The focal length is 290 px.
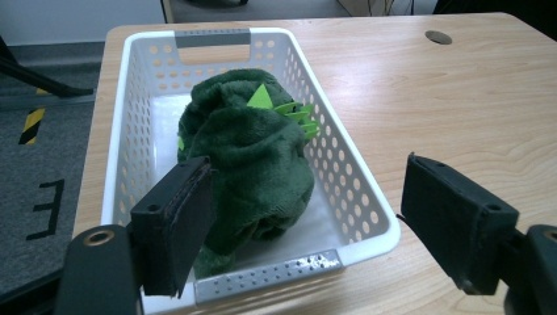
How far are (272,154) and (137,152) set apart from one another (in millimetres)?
126

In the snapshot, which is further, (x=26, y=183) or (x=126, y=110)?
(x=26, y=183)

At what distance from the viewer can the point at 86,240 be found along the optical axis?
0.06 metres

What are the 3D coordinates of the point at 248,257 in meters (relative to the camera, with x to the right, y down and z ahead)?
(-0.024, 0.081, 0.230)

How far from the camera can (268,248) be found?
236 millimetres

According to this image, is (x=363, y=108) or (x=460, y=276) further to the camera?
(x=363, y=108)

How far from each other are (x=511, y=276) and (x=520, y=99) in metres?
0.47

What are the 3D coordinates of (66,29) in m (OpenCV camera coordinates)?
(-0.901, -0.544, 1.198)

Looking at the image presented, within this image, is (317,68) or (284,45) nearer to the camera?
(284,45)

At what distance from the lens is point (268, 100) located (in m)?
0.19

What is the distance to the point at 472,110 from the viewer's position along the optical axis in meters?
0.39

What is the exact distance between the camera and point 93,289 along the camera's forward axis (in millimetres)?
49

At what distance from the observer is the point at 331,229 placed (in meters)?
0.25

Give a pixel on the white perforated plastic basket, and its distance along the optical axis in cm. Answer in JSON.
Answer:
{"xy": [124, 158], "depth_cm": 20.2}

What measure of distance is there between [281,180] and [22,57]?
157.7 centimetres

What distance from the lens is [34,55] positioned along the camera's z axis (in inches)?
48.26

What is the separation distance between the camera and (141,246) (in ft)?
0.22

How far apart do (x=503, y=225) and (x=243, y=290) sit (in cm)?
12.0
